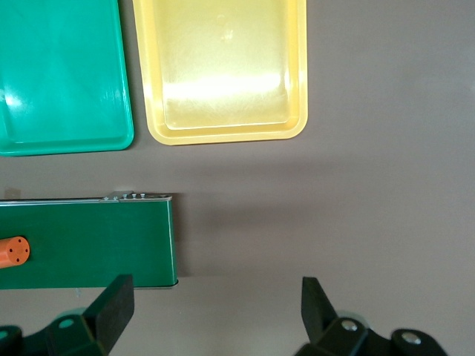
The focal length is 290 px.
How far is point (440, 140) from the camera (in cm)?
50.0
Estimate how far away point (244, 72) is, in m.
0.480
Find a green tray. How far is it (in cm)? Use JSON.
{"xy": [59, 73], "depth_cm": 48.1}
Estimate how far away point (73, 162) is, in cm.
51.1
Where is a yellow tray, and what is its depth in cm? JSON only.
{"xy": [226, 67], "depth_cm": 47.8}
